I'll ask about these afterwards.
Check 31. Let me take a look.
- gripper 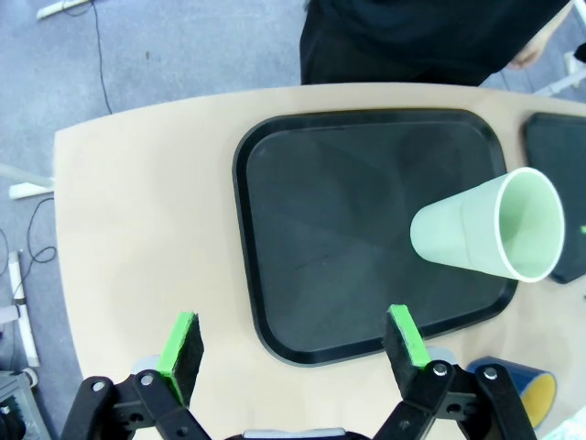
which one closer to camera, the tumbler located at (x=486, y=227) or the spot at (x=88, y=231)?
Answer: tumbler located at (x=486, y=227)
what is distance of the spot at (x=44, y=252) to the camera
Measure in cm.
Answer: 111.6
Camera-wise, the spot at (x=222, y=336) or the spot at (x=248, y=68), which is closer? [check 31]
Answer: spot at (x=222, y=336)
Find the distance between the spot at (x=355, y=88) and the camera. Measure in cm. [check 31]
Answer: 36.7
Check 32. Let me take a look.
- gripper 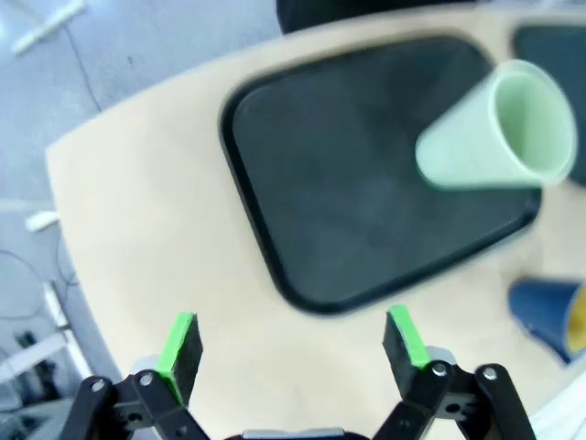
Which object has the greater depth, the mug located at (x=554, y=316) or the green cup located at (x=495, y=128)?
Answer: mug
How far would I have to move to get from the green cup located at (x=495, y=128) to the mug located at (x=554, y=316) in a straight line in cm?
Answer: 21.3
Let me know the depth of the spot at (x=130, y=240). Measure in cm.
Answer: 32.8
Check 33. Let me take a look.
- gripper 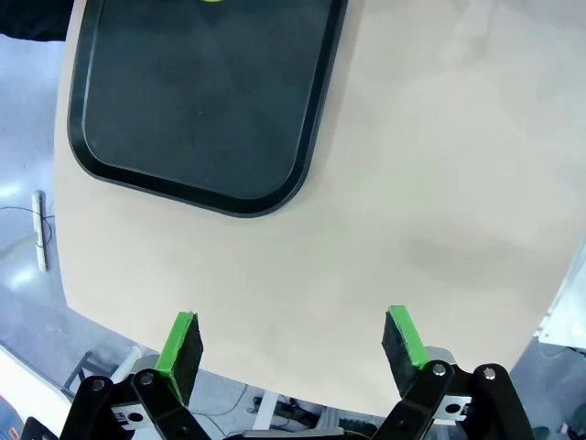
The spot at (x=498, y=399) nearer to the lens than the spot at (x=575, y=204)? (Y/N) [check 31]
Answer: Y
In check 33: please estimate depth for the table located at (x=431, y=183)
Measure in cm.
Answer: 26.6
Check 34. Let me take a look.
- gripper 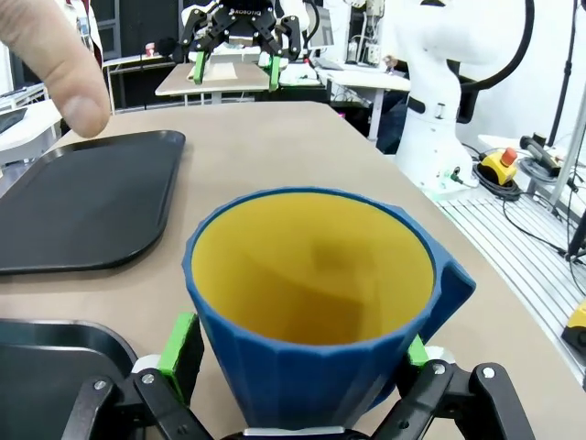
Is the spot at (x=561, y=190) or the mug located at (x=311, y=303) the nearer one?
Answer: mug located at (x=311, y=303)
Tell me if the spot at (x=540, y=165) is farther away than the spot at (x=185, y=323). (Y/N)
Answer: Y
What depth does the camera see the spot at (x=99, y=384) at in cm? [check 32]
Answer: 9.1
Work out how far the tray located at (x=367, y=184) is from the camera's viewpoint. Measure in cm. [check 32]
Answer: 33.2
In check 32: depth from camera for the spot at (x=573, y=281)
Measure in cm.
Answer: 24.5
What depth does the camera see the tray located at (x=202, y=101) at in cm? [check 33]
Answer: 27.2
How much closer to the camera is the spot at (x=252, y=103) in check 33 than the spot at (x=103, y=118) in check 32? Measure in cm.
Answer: 6.0
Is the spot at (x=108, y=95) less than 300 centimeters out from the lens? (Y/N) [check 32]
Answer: Y
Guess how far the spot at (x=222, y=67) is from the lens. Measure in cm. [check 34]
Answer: 209.4
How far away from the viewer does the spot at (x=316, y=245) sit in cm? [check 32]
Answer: 33.1
